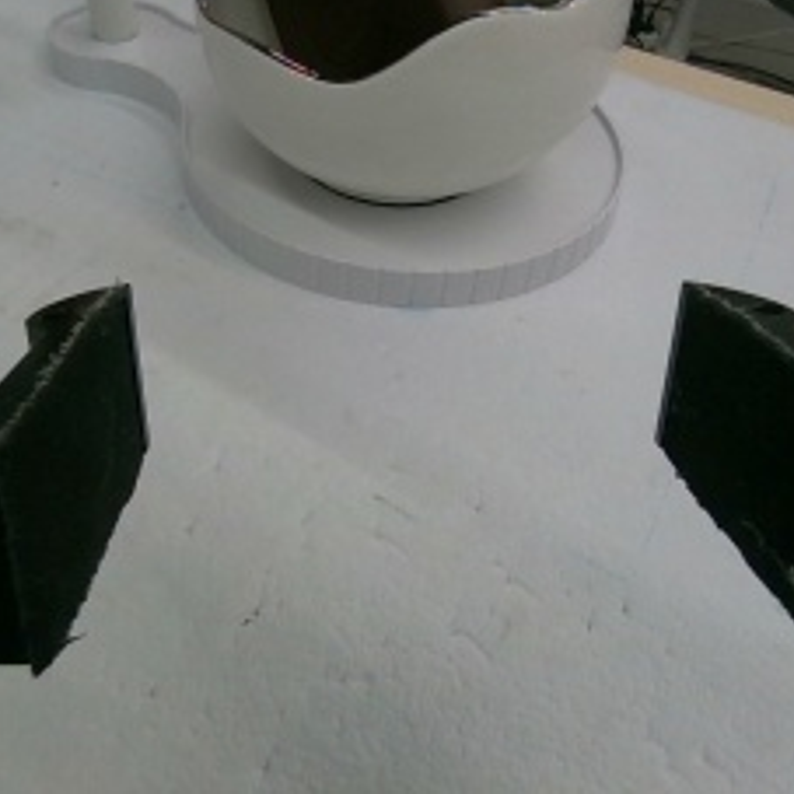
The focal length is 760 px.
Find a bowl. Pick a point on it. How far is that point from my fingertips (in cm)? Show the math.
Where the fingertips would meet: pixel (401, 418), depth ≈ 11.2 cm
Bowl: pixel (410, 68), depth ≈ 19.3 cm
Ahead = object depth − fingertip depth = 19.3 − 11.2 = 8.1 cm
Right of the fingertips ≈ 0.9 cm
Down from the fingertips ≈ -8.4 cm
Distance = √(ahead² + right² + down²) = √(8.1² + 0.9² + (-8.4)²) = 11.7 cm
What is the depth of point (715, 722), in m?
0.163
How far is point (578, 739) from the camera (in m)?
0.160
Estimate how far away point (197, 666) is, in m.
0.166
